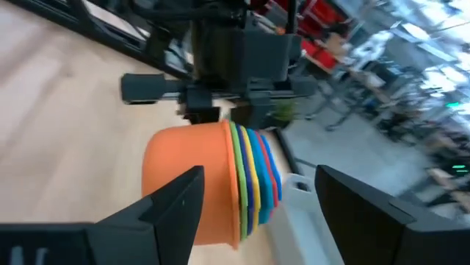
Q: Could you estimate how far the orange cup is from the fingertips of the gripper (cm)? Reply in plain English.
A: Estimated at 6.0 cm.
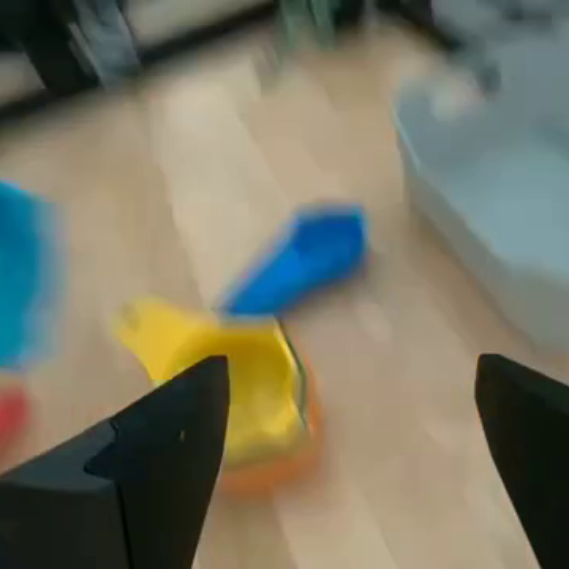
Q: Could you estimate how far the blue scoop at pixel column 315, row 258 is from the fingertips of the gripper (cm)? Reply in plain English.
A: Estimated at 25.2 cm.
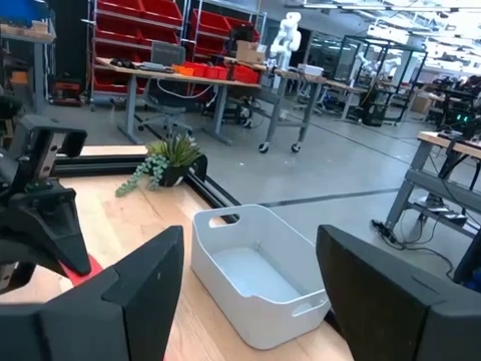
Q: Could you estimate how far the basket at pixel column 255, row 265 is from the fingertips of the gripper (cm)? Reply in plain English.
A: Estimated at 41.7 cm.
